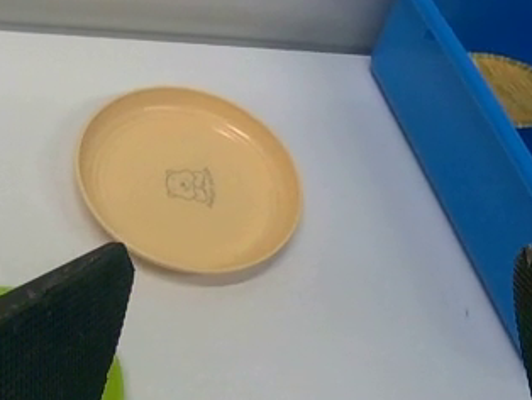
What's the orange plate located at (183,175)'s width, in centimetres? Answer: Maybe 19.6cm.
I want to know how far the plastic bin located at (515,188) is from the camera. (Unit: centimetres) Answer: 60.8cm, roughly.
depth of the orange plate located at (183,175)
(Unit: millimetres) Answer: 594mm from the camera.
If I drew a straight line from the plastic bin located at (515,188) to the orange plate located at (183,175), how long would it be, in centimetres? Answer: Best guess: 30.0cm.
